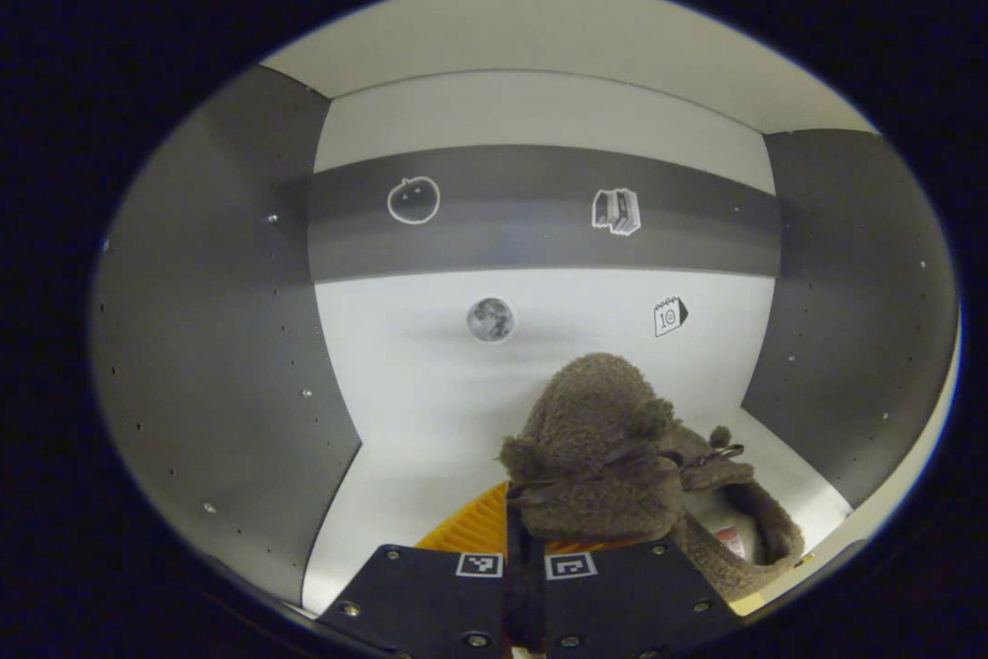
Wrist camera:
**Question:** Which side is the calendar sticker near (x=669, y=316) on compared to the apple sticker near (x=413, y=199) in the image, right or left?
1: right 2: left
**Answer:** 1

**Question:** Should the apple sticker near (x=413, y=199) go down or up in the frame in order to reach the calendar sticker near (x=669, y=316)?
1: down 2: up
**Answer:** 1

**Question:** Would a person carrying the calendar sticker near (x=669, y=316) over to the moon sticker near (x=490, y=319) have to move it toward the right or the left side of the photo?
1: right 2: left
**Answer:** 2

